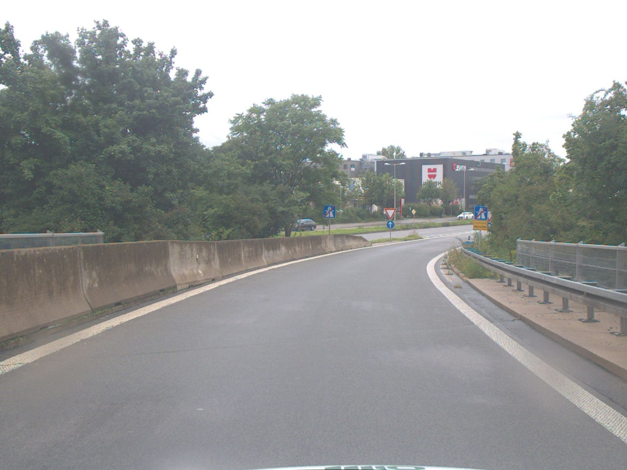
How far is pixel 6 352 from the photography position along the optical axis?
7424 millimetres

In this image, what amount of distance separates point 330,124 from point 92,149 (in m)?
24.8

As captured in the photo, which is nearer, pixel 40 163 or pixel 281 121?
pixel 40 163

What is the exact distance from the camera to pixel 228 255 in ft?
62.8

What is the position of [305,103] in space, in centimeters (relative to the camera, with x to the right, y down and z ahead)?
(-48, -779, 3949)

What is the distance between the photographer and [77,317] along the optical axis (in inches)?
367

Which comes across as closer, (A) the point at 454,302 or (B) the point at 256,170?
(A) the point at 454,302

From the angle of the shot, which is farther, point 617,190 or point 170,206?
point 170,206

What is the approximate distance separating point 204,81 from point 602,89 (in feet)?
39.5

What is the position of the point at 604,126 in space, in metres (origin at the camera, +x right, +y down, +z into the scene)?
(7.28, -2.59, 15.51)

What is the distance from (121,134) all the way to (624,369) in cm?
1393

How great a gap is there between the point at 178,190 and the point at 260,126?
2187cm

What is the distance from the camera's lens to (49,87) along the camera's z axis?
15.9m

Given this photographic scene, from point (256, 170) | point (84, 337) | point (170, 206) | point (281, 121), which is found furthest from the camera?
point (281, 121)

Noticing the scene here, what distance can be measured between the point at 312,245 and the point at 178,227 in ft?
53.1

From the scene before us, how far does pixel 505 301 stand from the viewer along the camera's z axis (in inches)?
504

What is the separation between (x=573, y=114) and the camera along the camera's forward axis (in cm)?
1635

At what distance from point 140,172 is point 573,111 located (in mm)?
12783

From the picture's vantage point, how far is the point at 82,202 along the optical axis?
15652 mm

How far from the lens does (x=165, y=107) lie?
1816cm

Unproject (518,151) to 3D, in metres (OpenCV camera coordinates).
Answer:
(11.61, -4.49, 35.32)

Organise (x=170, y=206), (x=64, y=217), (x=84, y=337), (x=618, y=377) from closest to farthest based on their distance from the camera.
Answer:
(x=618, y=377)
(x=84, y=337)
(x=64, y=217)
(x=170, y=206)

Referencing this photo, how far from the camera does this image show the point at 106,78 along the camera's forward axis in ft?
61.3
